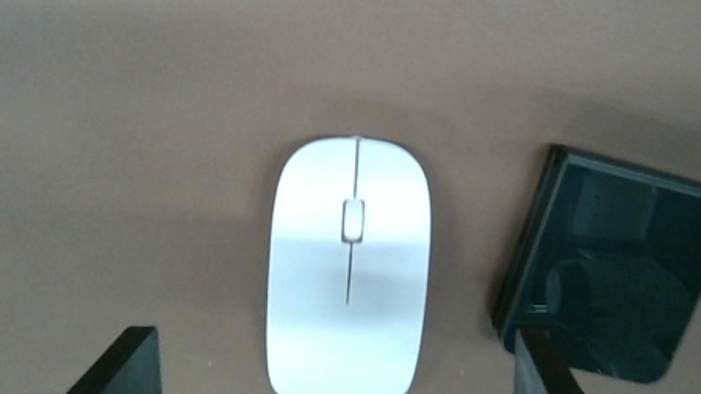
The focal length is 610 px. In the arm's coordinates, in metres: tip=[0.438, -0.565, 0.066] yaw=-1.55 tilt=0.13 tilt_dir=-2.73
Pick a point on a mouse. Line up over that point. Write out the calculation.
Mouse: at (348, 272)
Where the gripper would land: (339, 287)
Offset right in the image ~ 0.003 m
Offset up in the image ~ 0.005 m
Image right, in the arm's axes = (cos(yaw), sin(yaw)) = (cos(-1.55), sin(-1.55)) = (0.021, -1.000)
Image up, in the arm's axes = (-sin(yaw), cos(yaw)) = (1.000, 0.021)
Move = offset right * image right + offset up * image up = 0.003 * (0.021, -1.000) + 0.005 * (1.000, 0.021) = (0.005, -0.003) m
Target = tip + move = (0.438, -0.565) + (0.005, -0.003) = (0.443, -0.568) m
Length of the move = sqrt(0.005**2 + (-0.003)**2) = 0.006 m
Lined up before the move (within 0.02 m)? 0.006 < 0.02, so yes
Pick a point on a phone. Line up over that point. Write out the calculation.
Phone: at (618, 263)
Where the gripper would land: (339, 287)
Offset right in the image ~ 0.102 m
Offset up in the image ~ 0.001 m
Image right, in the arm's axes = (cos(yaw), sin(yaw)) = (cos(-1.55), sin(-1.55)) = (0.021, -1.000)
Image up, in the arm's axes = (-sin(yaw), cos(yaw)) = (1.000, 0.021)
Move = offset right * image right + offset up * image up = 0.102 * (0.021, -1.000) + 0.001 * (1.000, 0.021) = (0.003, -0.102) m
Target = tip + move = (0.438, -0.565) + (0.003, -0.102) = (0.441, -0.667) m
Length of the move = sqrt(0.003**2 + (-0.102)**2) = 0.102 m
Lined up before the move (within 0.02 m)? 0.102 >= 0.02, so no
